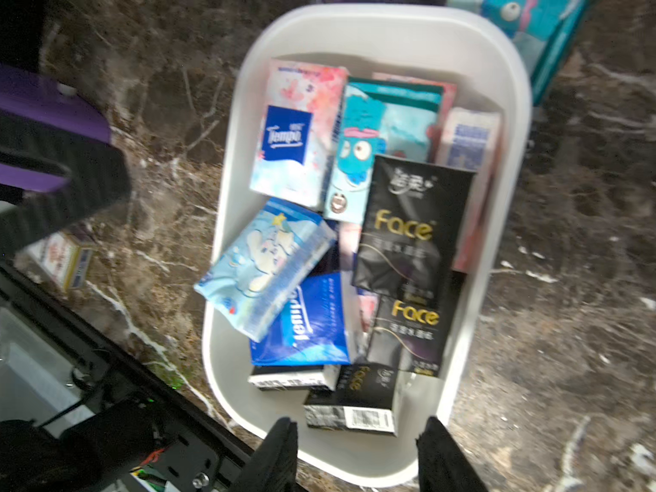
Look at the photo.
<question>If objects were handed over in order from the top of the image to the bottom, which of the white-and-blue pack @ <247, 286> or the black Face pack @ <419, 193> would be handed over last?</question>
<answer>the white-and-blue pack</answer>
<question>If the white-and-blue pack @ <247, 286> and the black Face pack @ <419, 193> got mixed up and traded places, where would the black Face pack @ <419, 193> sit relative to the white-and-blue pack @ <247, 286> afterward, right or left?</question>
<answer>left</answer>
<question>With scissors working down from the picture's top, which of the black Face pack @ <419, 193> or the white-and-blue pack @ <247, 286> do they reach first?</question>
<answer>the black Face pack</answer>
<question>Suppose a detector swapped the horizontal pixel positions of the white-and-blue pack @ <247, 286> and the black Face pack @ <419, 193>, with x growing rightward. Would the x-value it gives the black Face pack @ <419, 193> be too large or too small?</question>
<answer>too small</answer>
